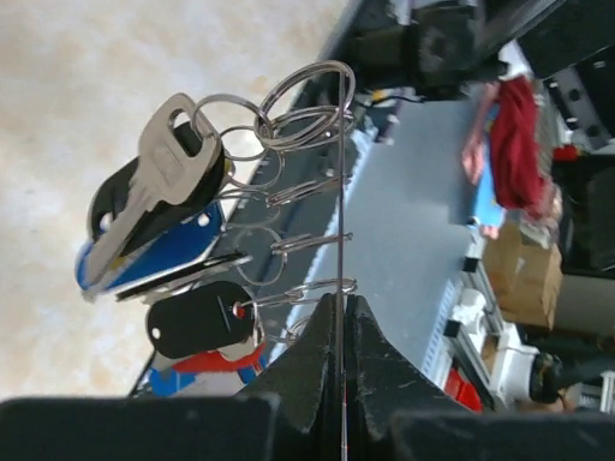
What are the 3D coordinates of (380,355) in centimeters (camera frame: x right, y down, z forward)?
(1.3, 2.3, 9.4)

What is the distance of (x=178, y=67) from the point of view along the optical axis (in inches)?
14.57

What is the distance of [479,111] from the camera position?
0.884 meters

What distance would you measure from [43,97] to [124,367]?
176mm

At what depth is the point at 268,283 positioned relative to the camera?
1.524ft

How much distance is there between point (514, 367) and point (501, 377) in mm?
36

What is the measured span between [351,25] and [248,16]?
15.7 cm

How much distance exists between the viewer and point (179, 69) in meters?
0.370

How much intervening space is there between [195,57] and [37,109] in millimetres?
125

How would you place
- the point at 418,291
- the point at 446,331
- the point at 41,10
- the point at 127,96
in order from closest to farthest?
the point at 41,10, the point at 127,96, the point at 418,291, the point at 446,331

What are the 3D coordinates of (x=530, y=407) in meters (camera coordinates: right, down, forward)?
(0.453, 0.360, 1.019)

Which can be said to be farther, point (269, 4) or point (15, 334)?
point (269, 4)

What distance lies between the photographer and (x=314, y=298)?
521 mm

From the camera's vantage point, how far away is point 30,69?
0.289 metres

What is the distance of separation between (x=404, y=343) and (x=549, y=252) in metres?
2.916

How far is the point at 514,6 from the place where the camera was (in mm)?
178

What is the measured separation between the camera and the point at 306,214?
500mm

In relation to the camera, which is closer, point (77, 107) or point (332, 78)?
point (77, 107)

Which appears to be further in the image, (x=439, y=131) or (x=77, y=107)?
(x=439, y=131)

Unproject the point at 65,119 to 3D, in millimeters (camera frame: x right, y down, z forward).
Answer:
(-138, -64, 307)

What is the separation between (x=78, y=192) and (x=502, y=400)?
0.947 m

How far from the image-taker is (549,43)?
0.728 feet

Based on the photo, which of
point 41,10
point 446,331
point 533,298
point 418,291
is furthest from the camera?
point 533,298
